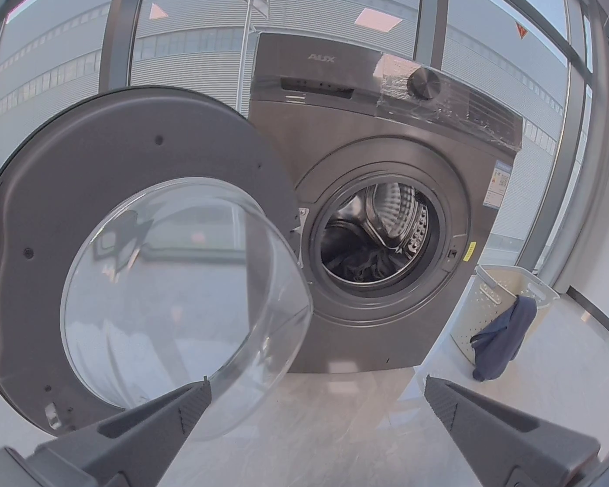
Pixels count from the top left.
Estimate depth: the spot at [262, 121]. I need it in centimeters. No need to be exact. It's about 36 centimeters away.
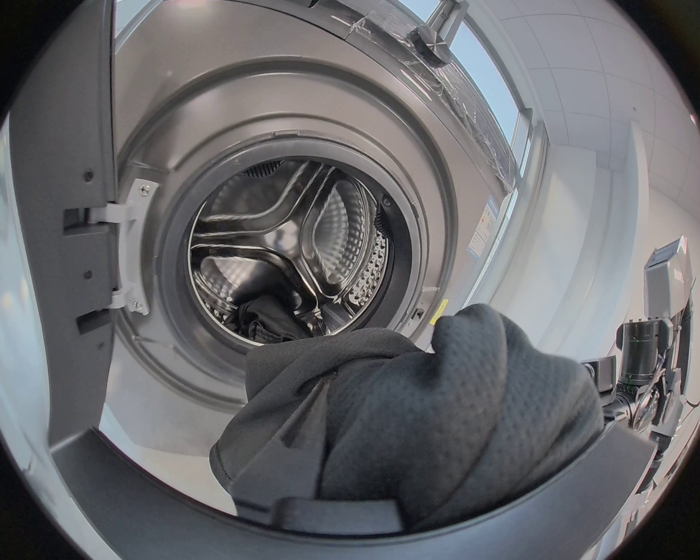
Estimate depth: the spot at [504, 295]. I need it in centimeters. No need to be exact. It's about 171 centimeters away.
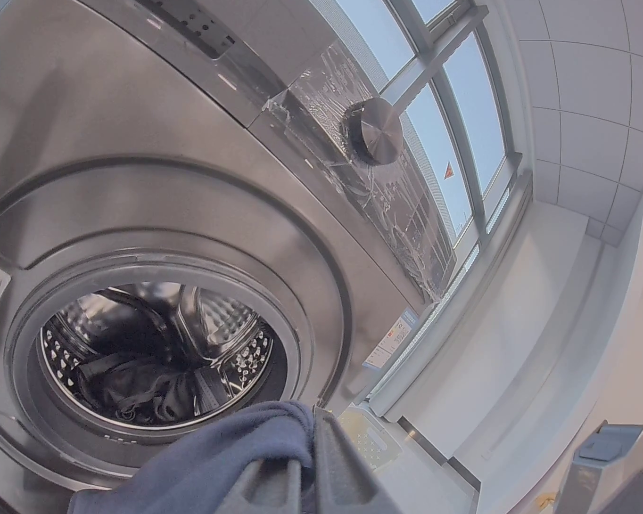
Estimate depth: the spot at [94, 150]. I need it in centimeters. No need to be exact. It's about 11 centimeters away.
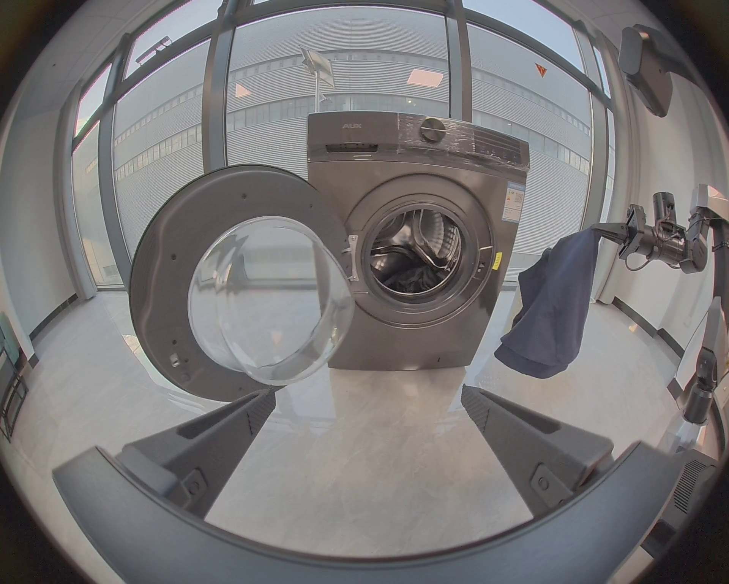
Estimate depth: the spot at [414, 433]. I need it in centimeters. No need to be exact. It's about 53 centimeters away.
